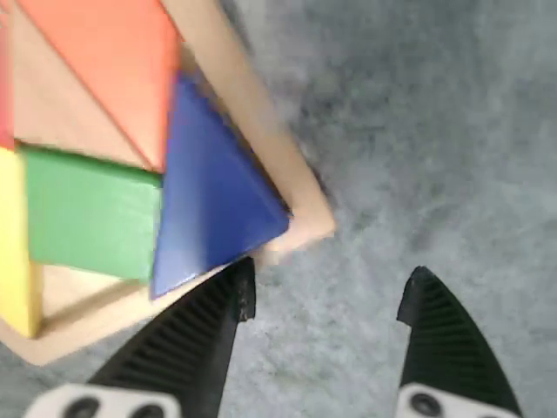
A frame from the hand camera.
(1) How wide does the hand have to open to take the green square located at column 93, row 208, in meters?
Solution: around 0.035 meters
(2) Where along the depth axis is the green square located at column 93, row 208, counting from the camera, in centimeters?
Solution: around 11.1 centimeters
